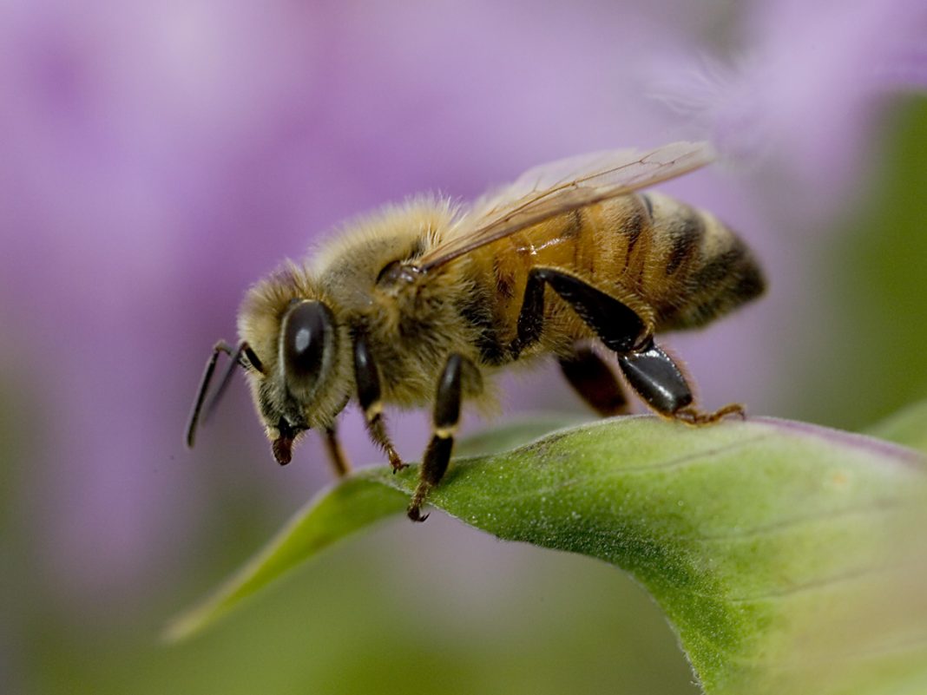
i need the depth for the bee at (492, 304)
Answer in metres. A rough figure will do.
0.06 metres
